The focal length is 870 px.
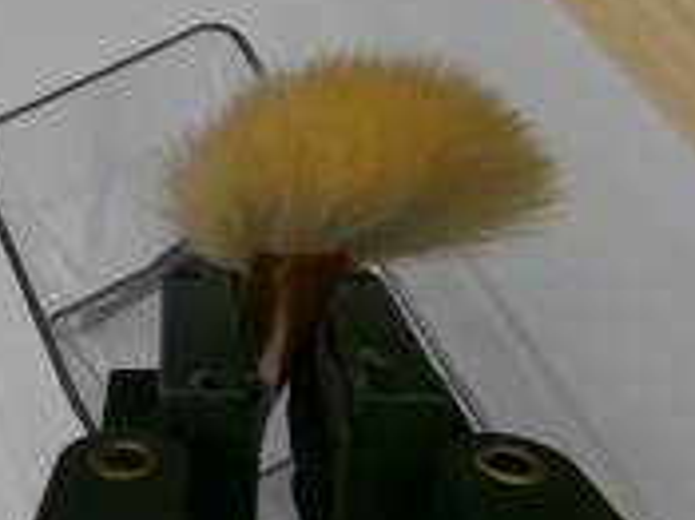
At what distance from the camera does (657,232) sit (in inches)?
11.07

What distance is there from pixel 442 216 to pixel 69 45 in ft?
0.795

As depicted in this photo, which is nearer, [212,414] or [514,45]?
[212,414]

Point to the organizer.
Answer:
(33, 232)

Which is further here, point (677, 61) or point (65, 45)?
point (677, 61)

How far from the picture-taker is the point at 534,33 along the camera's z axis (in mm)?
308

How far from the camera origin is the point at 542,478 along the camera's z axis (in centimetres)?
7.5

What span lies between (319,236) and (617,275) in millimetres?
199

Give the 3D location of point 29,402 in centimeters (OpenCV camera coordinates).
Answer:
(-9.4, 4.3, 24.5)

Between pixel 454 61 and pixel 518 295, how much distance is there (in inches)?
3.36

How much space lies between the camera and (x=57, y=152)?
181 millimetres

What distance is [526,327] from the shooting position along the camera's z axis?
26.6 cm

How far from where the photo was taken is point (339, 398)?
0.083 m

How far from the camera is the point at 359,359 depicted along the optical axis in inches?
3.36

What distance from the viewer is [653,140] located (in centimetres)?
29.4

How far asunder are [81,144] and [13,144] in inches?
0.64

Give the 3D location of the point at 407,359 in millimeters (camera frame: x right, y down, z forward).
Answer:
(5, 10, 86)

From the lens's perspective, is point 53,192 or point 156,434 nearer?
point 156,434

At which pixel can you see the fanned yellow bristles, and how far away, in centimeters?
(359,172), 9.1 centimeters
